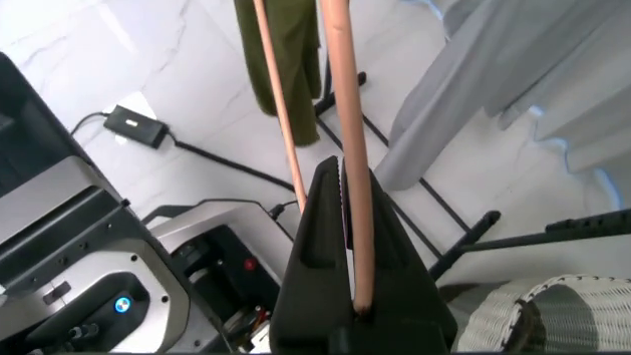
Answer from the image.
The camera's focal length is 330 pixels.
[INFO] range to the spot at (557,269): 1.134 m
[INFO] farthest of the spot at (546,334) and the spot at (44,331): the spot at (546,334)
[INFO] measured depth of the spot at (230,51): 1.323 m
